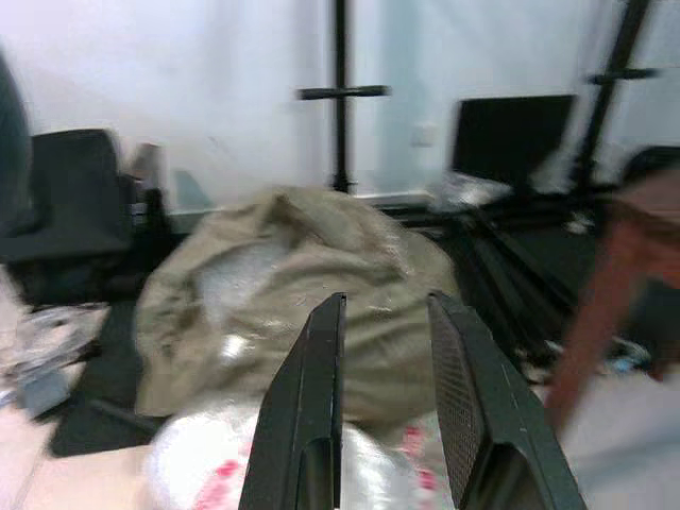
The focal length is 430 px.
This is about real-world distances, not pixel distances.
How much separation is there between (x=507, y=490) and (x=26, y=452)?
3.430 feet

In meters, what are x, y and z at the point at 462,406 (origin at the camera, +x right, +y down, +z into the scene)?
(0.022, 0.029, 0.079)

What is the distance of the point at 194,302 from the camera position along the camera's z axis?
0.710 meters

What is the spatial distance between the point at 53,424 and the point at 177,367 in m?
0.413

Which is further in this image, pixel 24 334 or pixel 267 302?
pixel 24 334

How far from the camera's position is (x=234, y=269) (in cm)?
71.2

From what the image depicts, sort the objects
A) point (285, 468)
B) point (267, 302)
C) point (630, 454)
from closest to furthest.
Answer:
point (285, 468) → point (267, 302) → point (630, 454)

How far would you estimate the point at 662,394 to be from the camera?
88.7 centimetres

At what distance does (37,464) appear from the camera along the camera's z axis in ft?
2.640

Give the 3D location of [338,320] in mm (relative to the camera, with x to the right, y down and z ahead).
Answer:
(-1, 16, 96)

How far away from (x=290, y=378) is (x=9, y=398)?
1.101 m

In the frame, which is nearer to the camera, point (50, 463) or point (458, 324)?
point (458, 324)

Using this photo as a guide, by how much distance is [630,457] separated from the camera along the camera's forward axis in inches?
31.45

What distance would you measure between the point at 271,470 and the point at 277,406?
0.012 meters

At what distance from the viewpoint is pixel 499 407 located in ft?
0.231

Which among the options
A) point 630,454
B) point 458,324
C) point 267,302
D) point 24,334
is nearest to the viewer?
point 458,324

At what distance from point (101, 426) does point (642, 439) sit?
3.447 ft

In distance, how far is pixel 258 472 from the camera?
0.213ft

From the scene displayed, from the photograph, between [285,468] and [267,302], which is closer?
[285,468]

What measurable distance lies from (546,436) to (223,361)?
23.79 inches

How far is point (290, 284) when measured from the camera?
0.650 metres

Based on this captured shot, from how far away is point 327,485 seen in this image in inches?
2.55

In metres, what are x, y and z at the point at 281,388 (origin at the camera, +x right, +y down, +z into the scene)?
(-0.012, 0.025, 0.078)
